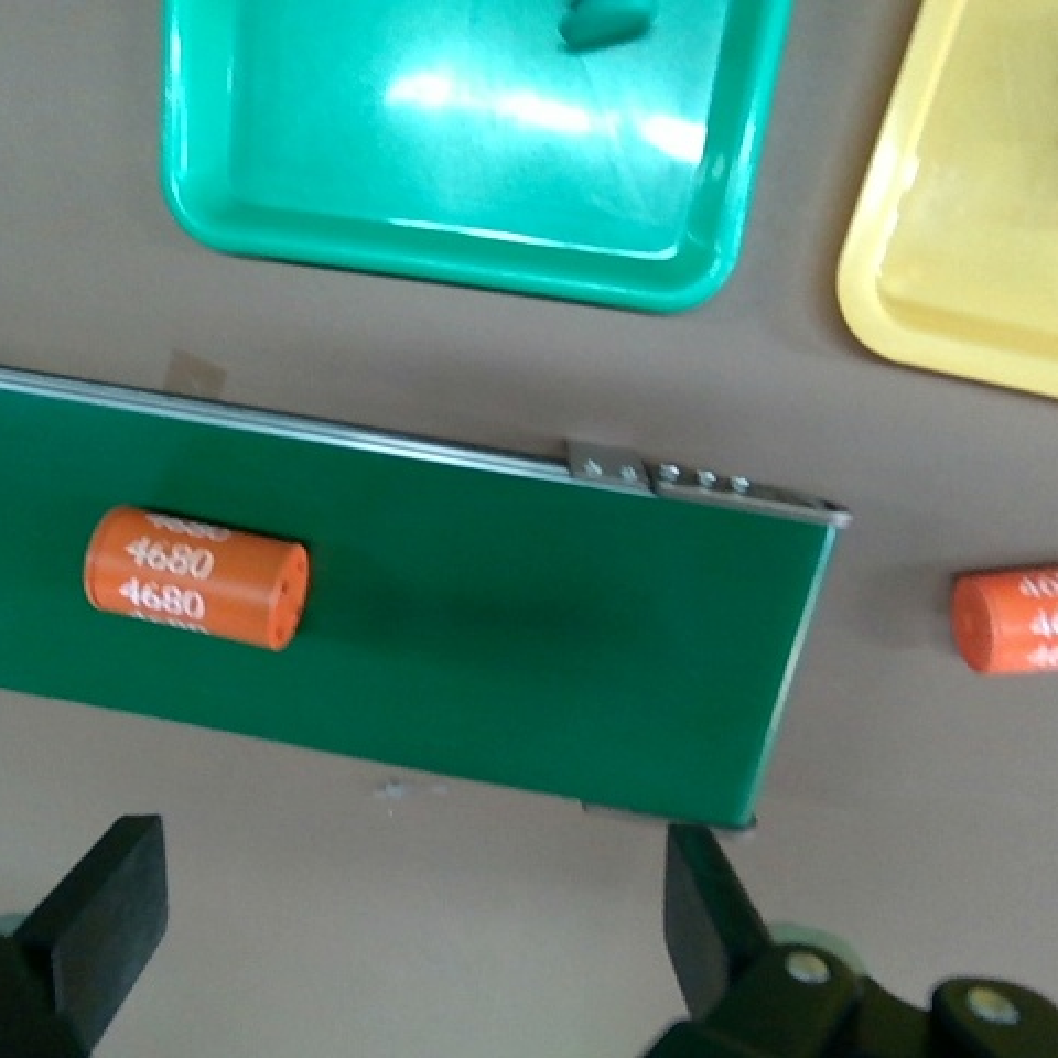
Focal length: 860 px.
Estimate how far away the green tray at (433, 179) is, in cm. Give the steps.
Physical size ≈ 25.4 cm
Edge pixels: (162, 156), (759, 156)
Apparent size = 759 − 162 = 597 px
Depth = focal length × physical size / apparent size = 860 × 25.4 / 597 = 36.6 cm
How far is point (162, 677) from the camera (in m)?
0.399
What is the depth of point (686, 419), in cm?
40.5
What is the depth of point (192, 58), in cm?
36.3
